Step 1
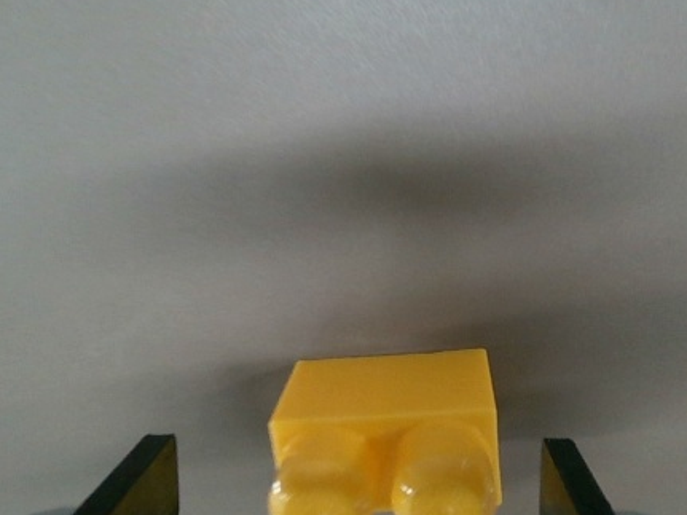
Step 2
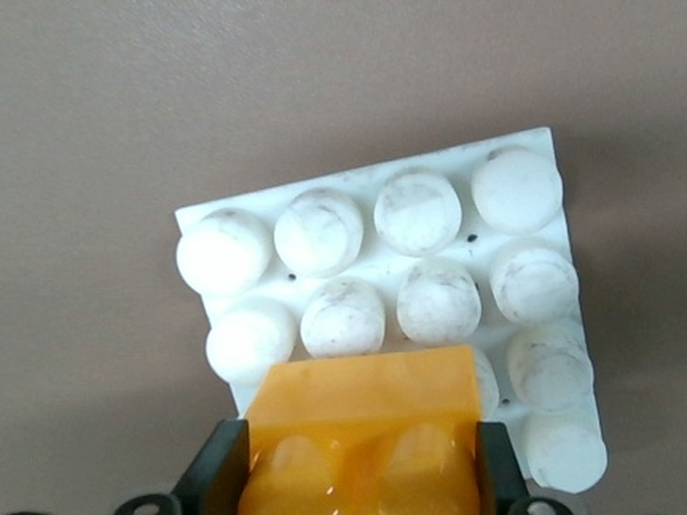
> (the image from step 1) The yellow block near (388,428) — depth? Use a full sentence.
The camera depth at the yellow block near (388,428) is 6.7 inches.
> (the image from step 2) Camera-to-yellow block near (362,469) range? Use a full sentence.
The yellow block near (362,469) is at a depth of 6.0 inches.
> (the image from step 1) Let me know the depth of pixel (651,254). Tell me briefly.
The range from the camera to pixel (651,254) is 7.3 inches.
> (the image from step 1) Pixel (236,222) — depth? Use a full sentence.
From where the picture was taken, pixel (236,222) is about 7.8 inches away.
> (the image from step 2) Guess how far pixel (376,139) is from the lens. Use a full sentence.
As far as I can tell, pixel (376,139) is 7.9 inches from the camera.
